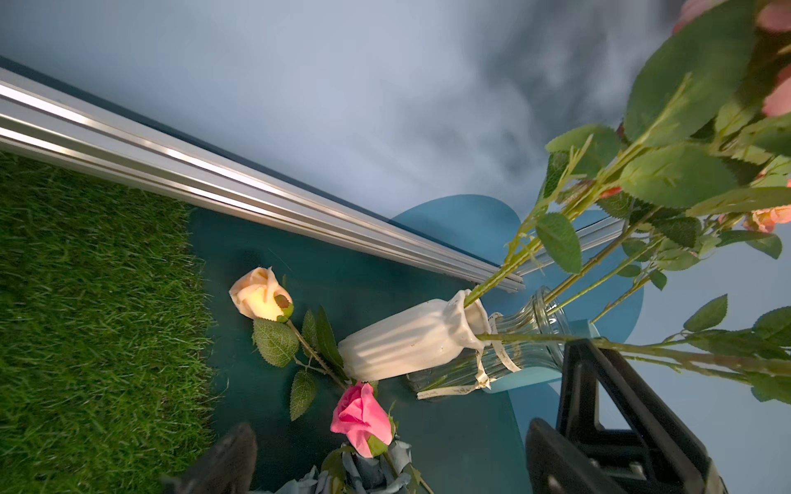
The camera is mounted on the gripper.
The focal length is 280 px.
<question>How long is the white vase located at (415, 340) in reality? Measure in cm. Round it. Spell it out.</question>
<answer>sixteen centimetres</answer>
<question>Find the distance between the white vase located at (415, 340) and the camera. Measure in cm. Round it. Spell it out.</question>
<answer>twenty-five centimetres</answer>
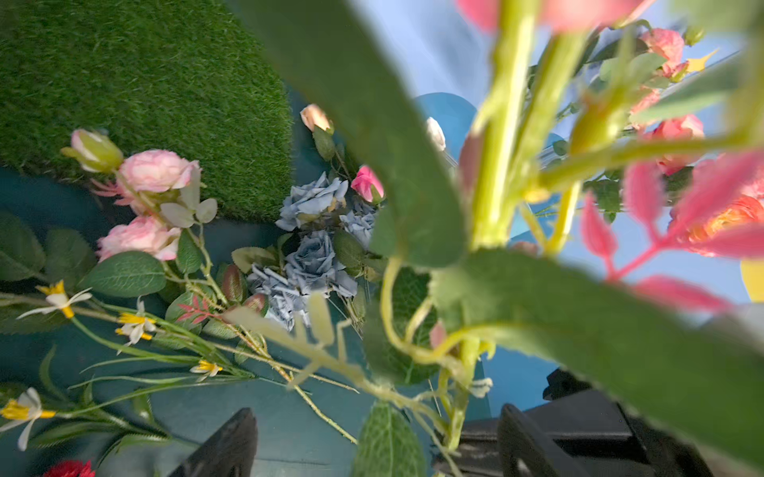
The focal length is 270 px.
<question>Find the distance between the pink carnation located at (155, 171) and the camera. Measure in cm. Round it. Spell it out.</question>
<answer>twenty-two centimetres</answer>
